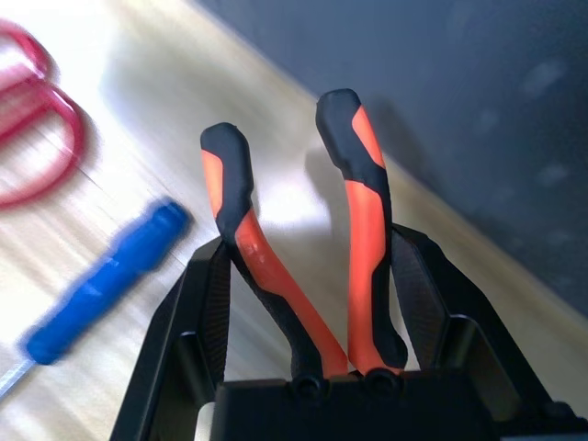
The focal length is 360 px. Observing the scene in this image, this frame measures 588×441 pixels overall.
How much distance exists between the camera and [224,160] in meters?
0.116

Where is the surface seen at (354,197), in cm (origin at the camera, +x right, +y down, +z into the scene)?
(2.1, -0.7, 11.8)

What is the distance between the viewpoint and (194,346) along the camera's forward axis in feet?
0.271

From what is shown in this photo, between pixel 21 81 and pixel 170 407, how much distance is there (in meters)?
0.217

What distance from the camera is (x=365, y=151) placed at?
11.6 centimetres

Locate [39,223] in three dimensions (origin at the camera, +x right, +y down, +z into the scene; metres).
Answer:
(-0.138, 0.002, 0.198)

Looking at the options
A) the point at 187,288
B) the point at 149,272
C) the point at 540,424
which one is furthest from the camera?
the point at 149,272

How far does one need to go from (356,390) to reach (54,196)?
20.3cm

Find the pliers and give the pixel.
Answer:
(364, 248)

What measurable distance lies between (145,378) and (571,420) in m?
0.079

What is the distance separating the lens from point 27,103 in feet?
0.666

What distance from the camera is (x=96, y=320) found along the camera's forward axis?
184mm

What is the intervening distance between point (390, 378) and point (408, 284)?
47mm

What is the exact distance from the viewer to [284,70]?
21.4cm

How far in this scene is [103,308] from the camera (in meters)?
0.182

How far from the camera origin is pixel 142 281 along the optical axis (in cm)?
19.2

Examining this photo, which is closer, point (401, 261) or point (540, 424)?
point (540, 424)

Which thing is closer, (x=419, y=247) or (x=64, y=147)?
(x=419, y=247)
